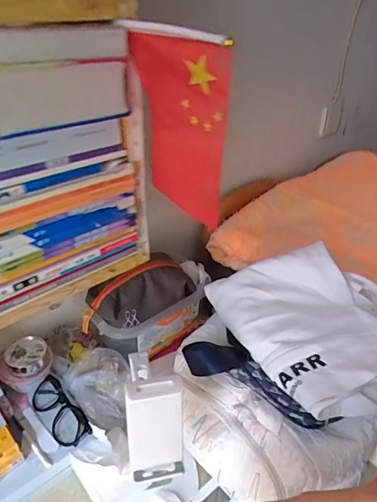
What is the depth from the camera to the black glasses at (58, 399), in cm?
65.6
